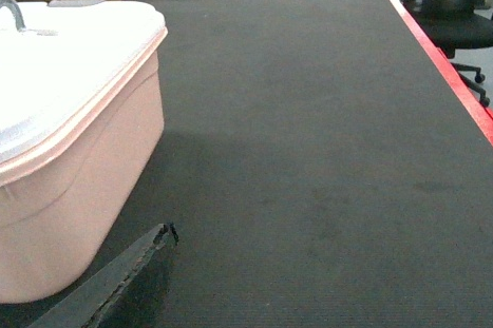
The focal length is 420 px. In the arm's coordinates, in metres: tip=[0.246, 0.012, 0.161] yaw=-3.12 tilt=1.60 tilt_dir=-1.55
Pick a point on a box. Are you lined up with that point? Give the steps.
Box: pixel (60, 184)
Going straight down, the gripper lands: below the image
Error right in the image ≈ -0.179 m
Error up in the image ≈ 0.158 m
Image right, in the arm's axes = (cos(yaw), sin(yaw)) = (cos(-3.12), sin(-3.12)) = (-1.000, -0.022)
Image up, in the arm's axes = (-sin(yaw), cos(yaw)) = (0.022, -1.000)
Move = error right × image right + error up × image up = -0.179 × (-1.000, -0.022) + 0.158 × (0.022, -1.000) = (0.182, -0.154) m
Goal = tip + move = (0.246, 0.012) + (0.182, -0.154) = (0.428, -0.142) m
Length of the move = √(0.182² + (-0.154)²) = 0.238 m
Lined up (within 0.02 m)? 0.238 ≥ 0.02, so no
